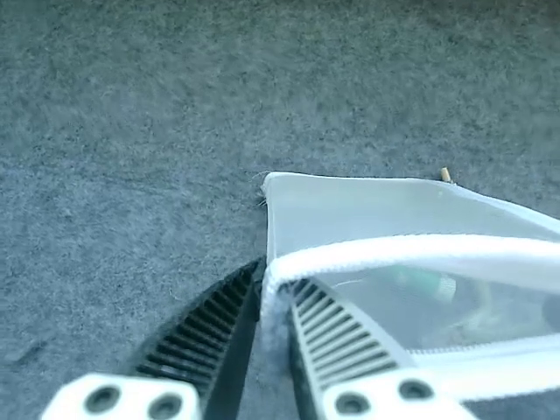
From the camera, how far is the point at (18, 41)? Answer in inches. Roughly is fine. About 14 inches.
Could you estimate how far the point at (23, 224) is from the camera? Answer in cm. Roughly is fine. About 31 centimetres.
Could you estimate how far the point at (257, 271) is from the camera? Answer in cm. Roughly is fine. About 13 centimetres.
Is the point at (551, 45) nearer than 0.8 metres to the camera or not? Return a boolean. True
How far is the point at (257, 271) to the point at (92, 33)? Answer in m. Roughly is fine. About 0.32 metres.
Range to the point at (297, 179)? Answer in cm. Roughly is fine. About 32 centimetres.
